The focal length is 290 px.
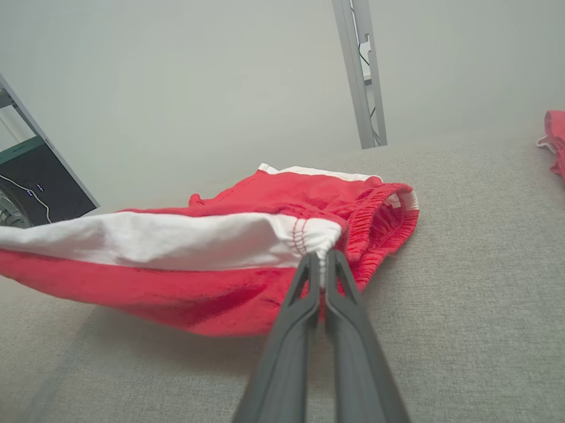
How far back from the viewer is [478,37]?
0.579 meters

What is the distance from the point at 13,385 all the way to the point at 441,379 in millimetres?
391

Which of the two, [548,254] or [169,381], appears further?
[169,381]

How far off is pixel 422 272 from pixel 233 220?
0.154 m

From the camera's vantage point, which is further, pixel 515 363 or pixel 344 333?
pixel 515 363

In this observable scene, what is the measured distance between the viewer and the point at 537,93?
585 millimetres

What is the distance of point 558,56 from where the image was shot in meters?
0.542

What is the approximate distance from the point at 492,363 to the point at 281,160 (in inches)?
29.52

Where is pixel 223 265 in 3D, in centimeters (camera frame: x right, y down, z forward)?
(-2.7, 2.6, 14.1)

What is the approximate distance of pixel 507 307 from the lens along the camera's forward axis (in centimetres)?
16.0

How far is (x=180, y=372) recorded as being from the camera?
223mm

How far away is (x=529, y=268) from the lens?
17.4cm

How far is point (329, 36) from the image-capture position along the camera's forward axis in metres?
0.667

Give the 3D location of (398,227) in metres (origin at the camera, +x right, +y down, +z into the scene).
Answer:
(0.098, 0.013, 0.237)

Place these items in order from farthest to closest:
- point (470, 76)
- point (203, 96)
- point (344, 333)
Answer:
point (203, 96) → point (470, 76) → point (344, 333)

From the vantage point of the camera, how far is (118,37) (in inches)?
31.76

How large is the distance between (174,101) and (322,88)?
0.409 meters
